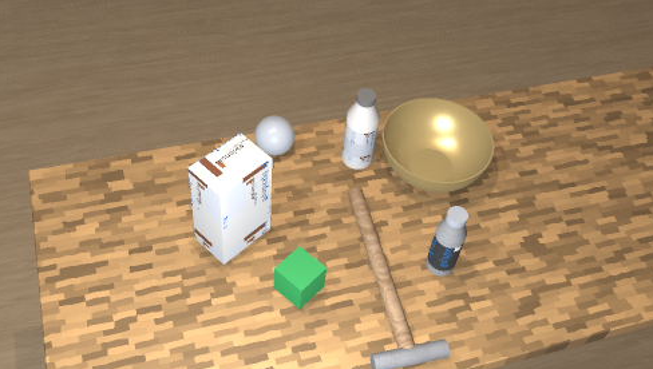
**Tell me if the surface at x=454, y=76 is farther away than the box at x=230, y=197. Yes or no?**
Yes

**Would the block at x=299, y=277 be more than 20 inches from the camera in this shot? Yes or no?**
Yes

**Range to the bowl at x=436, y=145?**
From the lens, the bowl at x=436, y=145 is about 52.7 inches away.

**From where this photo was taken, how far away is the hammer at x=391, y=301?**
The photo places the hammer at x=391, y=301 at a depth of 44.0 inches.

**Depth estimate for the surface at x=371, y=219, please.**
Relative to the camera, the surface at x=371, y=219 sits at a depth of 47.6 inches.

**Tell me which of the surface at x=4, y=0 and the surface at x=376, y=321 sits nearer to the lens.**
Of the surface at x=4, y=0 and the surface at x=376, y=321, nearest the camera position is the surface at x=376, y=321.

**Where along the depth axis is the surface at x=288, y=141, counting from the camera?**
The estimated depth of the surface at x=288, y=141 from the camera is 49.9 inches.

